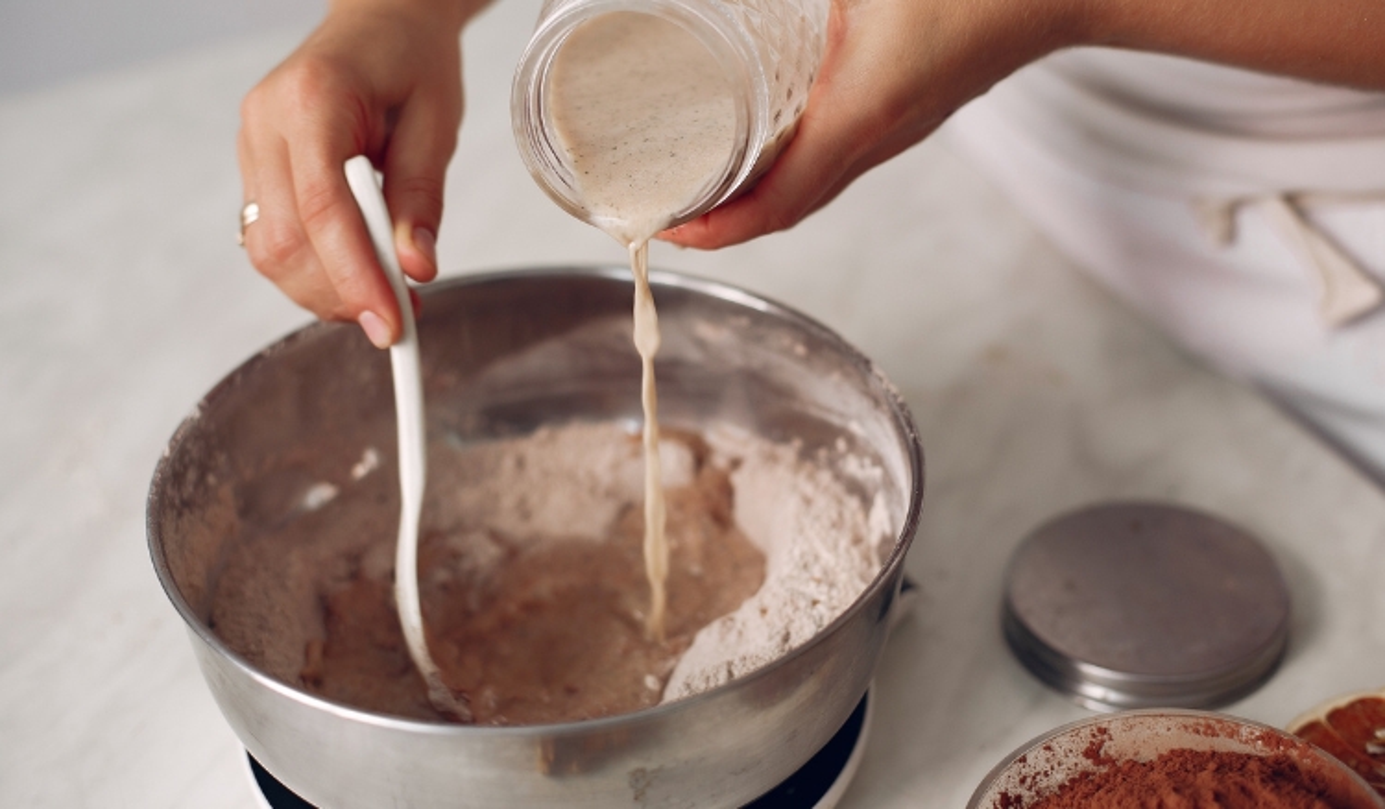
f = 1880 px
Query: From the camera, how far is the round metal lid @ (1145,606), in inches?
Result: 23
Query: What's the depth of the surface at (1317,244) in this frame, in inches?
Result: 26
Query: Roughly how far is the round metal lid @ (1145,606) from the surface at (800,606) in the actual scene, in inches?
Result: 4
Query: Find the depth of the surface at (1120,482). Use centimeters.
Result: 66
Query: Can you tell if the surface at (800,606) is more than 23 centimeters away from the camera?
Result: yes
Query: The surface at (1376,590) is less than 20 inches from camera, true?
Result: no
